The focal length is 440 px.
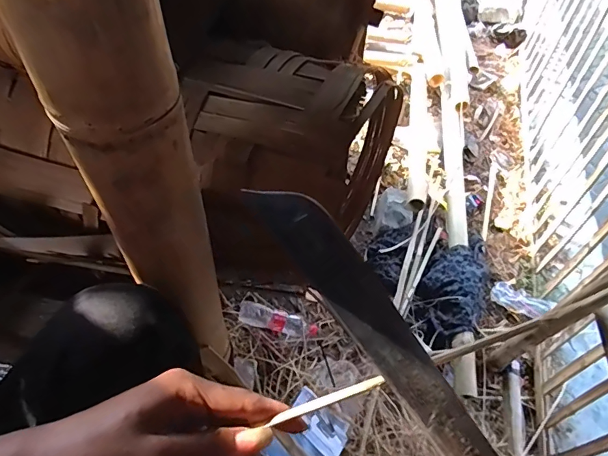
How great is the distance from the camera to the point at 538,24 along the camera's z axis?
214.1 centimetres

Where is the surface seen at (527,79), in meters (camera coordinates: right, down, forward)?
(1.100, -0.735, 2.142)

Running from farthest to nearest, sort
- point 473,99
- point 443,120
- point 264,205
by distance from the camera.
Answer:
point 473,99 → point 443,120 → point 264,205

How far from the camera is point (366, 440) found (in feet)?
3.553

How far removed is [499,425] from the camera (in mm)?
1216

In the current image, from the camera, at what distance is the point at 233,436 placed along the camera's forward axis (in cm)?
26.5

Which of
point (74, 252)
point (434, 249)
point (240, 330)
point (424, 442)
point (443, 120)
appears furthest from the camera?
point (443, 120)

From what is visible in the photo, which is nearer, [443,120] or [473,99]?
[443,120]

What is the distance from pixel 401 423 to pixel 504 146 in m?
1.288

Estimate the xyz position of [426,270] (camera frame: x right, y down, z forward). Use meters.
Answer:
(0.395, 0.135, 1.409)

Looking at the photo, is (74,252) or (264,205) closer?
(264,205)

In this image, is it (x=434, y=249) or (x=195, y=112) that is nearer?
(x=195, y=112)

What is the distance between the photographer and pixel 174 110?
0.982 feet

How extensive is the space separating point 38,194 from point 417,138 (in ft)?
4.943

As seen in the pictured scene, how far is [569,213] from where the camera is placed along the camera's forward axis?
4.524 ft

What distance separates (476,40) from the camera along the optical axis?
7.468 feet

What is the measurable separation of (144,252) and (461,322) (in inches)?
42.35

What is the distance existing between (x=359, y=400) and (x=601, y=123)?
1.062m

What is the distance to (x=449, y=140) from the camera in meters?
1.759

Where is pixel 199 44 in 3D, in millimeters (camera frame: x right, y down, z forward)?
(-131, -231, 554)

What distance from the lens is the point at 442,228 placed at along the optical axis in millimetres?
1517

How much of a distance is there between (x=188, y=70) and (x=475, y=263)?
3.641 ft

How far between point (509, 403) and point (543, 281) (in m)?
0.450
